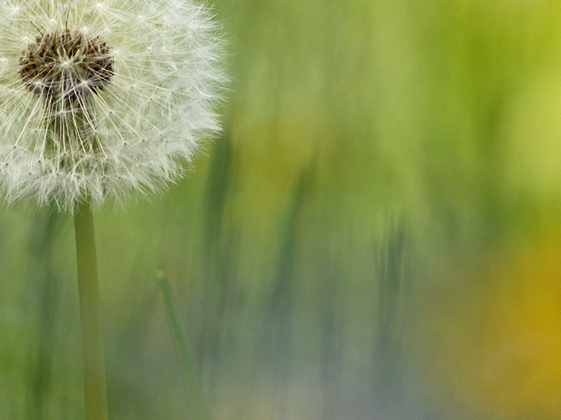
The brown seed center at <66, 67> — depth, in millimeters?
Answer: The brown seed center at <66, 67> has a depth from the camera of 135 millimeters.
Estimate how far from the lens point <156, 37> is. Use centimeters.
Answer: Point <156, 37> appears at a camera distance of 14.7 centimeters.
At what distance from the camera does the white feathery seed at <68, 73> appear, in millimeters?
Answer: The white feathery seed at <68, 73> appears at a camera distance of 135 millimeters.
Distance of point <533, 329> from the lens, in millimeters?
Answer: The estimated depth of point <533, 329> from the camera is 175 millimeters.
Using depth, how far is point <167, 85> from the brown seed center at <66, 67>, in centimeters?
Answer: The 3D distance between point <167, 85> and the brown seed center at <66, 67> comes to 1.9 centimeters.
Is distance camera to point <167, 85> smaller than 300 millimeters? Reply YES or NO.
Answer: YES.
